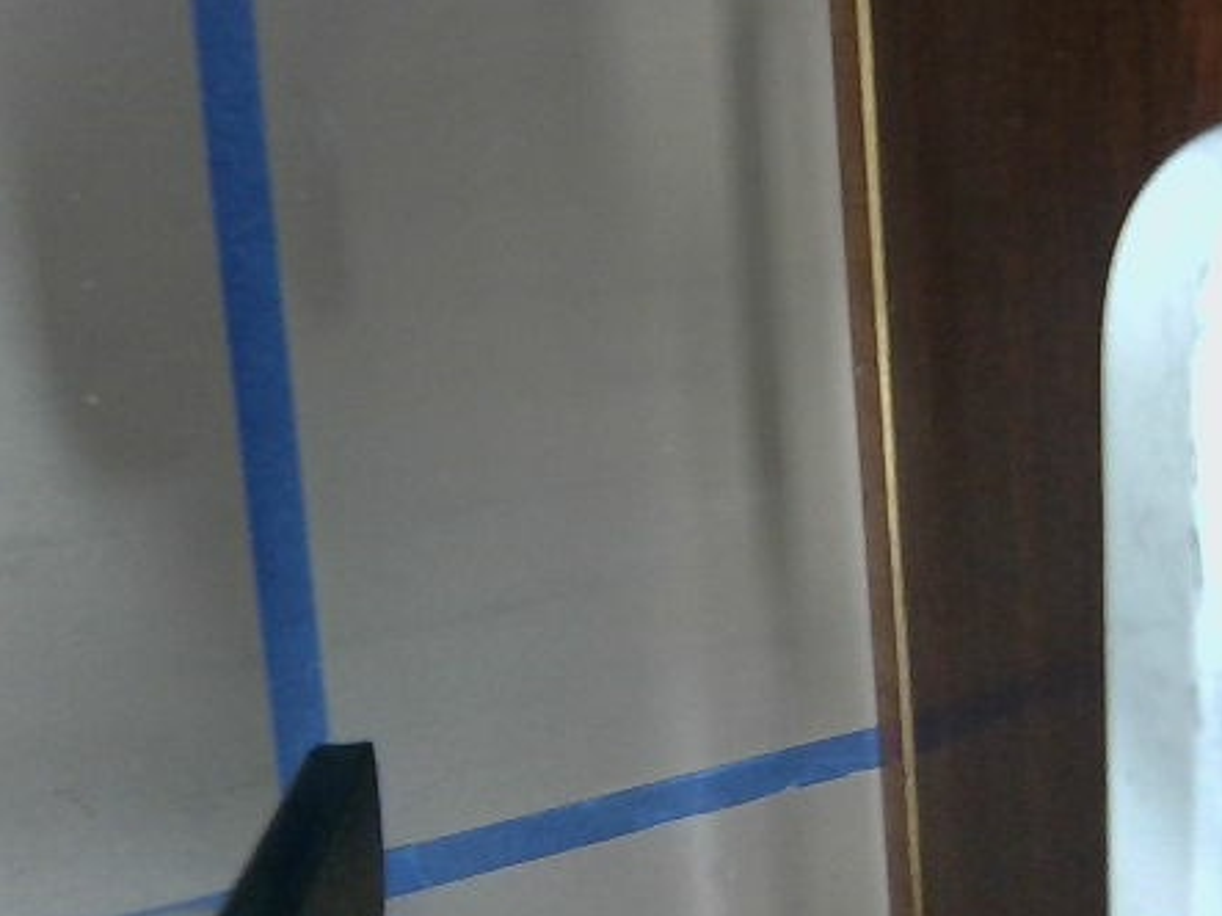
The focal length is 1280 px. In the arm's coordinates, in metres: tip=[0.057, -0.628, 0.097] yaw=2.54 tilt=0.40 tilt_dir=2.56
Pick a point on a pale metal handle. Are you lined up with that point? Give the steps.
Pale metal handle: pixel (1193, 547)
Where the gripper would land: (531, 553)
Offset right in the image ≈ 0.023 m
Offset up in the image ≈ 0.037 m
Image right, in the arm's axes = (cos(yaw), sin(yaw)) = (cos(2.54), sin(2.54)) = (-0.824, 0.566)
Image up, in the arm's axes = (-sin(yaw), cos(yaw)) = (-0.566, -0.824)
Move = offset right × image right + offset up × image up = 0.023 × (-0.824, 0.566) + 0.037 × (-0.566, -0.824) = (-0.040, -0.017) m
New position = tip + move = (0.057, -0.628) + (-0.040, -0.017) = (0.017, -0.645) m
Length of the move = √((-0.040)² + (-0.017)²) = 0.043 m
Lined up (within 0.02 m)? 0.043 ≥ 0.02, so no
